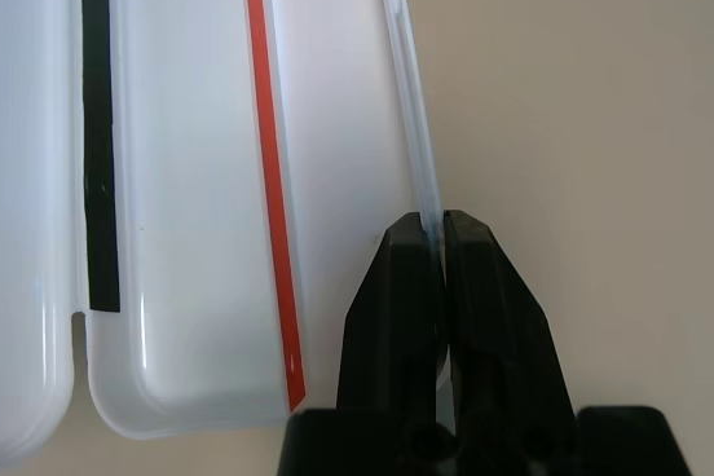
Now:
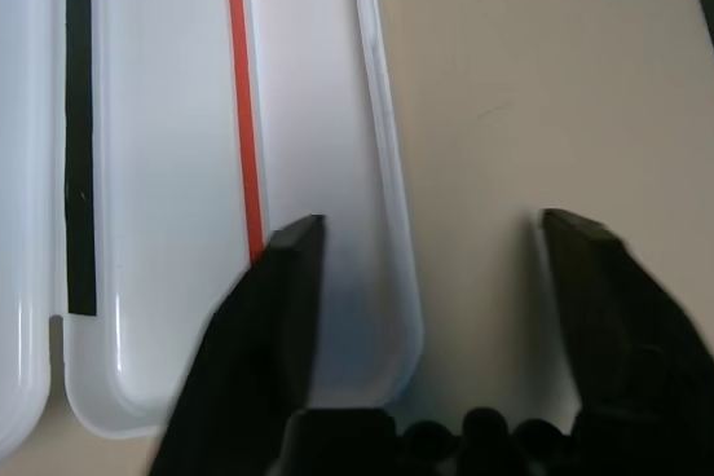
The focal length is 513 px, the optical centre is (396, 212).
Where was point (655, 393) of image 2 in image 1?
on the gripper
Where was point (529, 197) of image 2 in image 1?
out of view
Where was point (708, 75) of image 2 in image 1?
out of view
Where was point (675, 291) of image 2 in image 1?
out of view
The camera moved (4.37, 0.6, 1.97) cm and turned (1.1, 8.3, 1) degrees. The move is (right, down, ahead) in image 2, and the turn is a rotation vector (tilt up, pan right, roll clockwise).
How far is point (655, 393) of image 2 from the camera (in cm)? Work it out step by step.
In image 1: it moves with the camera, so can't triangulate
Depth by eye ≈ 7.2 cm
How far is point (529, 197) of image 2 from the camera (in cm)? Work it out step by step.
In image 1: out of view, so can't triangulate
Depth by eye ≈ 13.1 cm
